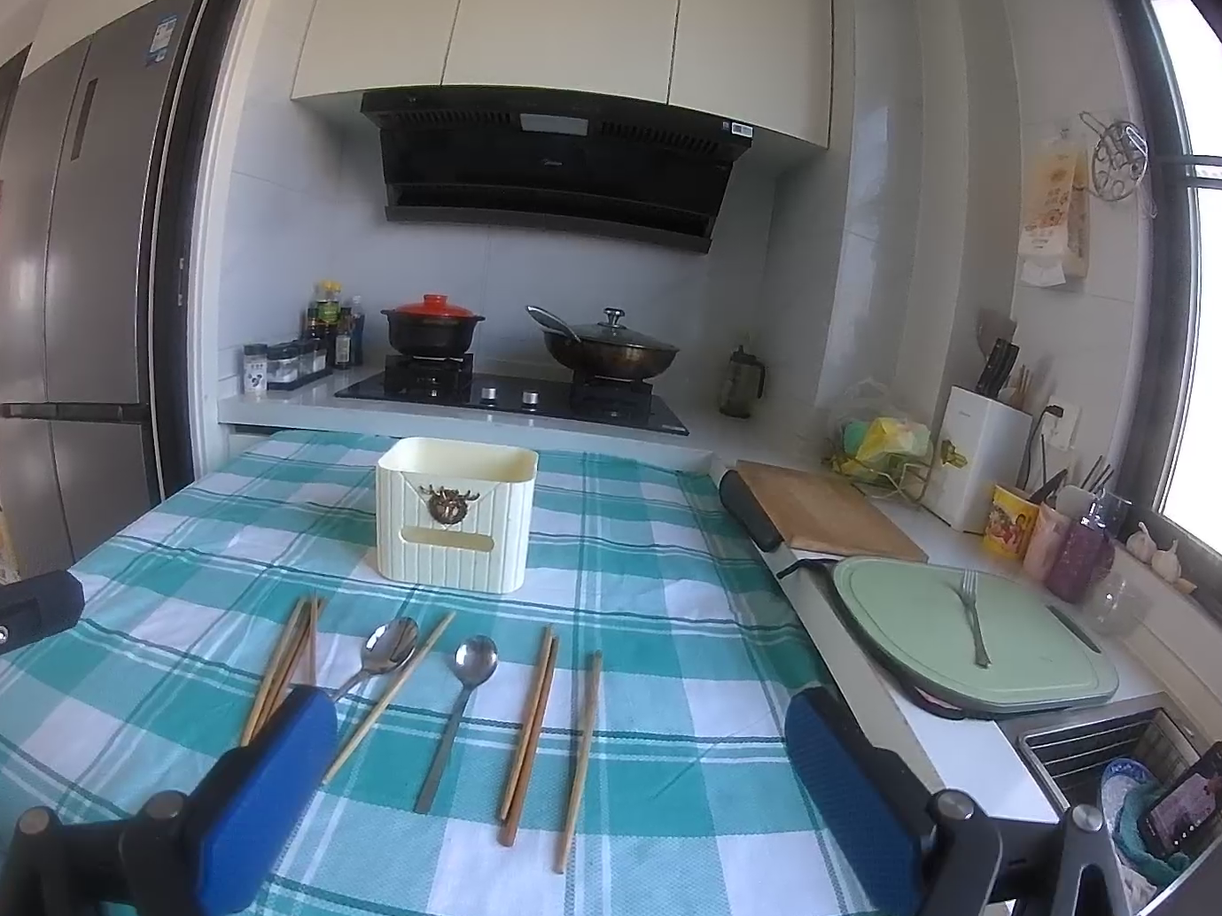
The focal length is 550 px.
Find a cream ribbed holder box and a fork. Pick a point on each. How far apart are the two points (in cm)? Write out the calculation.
Cream ribbed holder box: at (451, 503), depth ≈ 52.2 cm
Fork: at (968, 576), depth ≈ 53.2 cm
Offset across the image ≈ 61.5 cm
Depth offset = 53.2 − 52.2 = 1.0 cm
Distance = √(offset across the image² + depth offset²) = √(61.5² + 1.0²) = 61.5 cm
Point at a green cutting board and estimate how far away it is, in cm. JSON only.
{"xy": [904, 608], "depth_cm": 47.3}
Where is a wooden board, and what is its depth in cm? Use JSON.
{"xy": [821, 511], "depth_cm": 69.9}
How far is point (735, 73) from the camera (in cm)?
84.5
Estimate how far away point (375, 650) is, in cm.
43.6
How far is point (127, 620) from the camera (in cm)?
40.8
